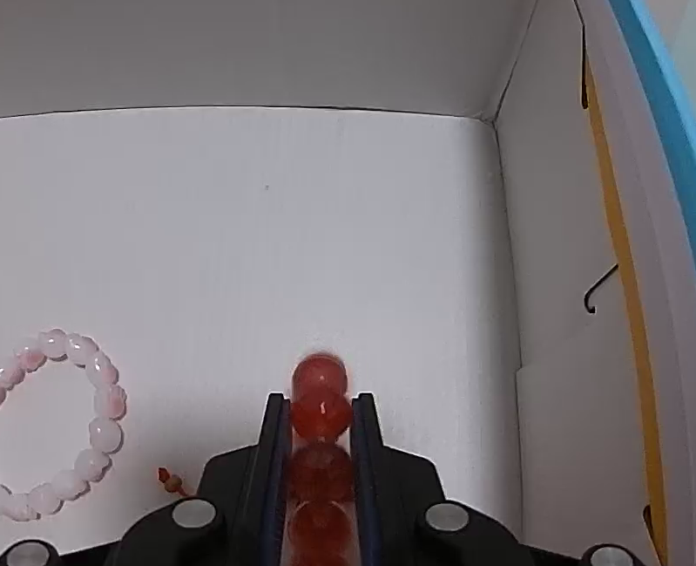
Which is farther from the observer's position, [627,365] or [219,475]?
[627,365]

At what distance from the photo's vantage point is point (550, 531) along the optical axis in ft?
0.469

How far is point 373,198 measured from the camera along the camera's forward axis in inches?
8.34

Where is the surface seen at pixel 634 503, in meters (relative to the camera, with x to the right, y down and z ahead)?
(0.064, 0.049, 0.100)

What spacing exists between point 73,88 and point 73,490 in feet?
0.566

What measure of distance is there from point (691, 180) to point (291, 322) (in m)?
0.139

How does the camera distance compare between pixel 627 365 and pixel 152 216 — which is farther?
pixel 152 216

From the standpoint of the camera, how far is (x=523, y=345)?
0.611ft

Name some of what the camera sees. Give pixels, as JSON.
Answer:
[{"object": "red bead bracelet", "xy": [322, 384]}, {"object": "pink bead bracelet", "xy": [42, 424]}]

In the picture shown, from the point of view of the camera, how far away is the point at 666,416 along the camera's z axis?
91 millimetres

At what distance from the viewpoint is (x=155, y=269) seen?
197 millimetres

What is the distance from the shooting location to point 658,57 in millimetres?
96

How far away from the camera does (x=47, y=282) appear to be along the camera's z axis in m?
0.193

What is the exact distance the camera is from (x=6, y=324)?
18.5 centimetres

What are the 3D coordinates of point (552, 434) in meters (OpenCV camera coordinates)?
(0.063, 0.046, 0.152)

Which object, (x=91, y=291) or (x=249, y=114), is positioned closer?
(x=91, y=291)

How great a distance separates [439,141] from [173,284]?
125 millimetres

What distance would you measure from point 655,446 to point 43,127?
0.270m
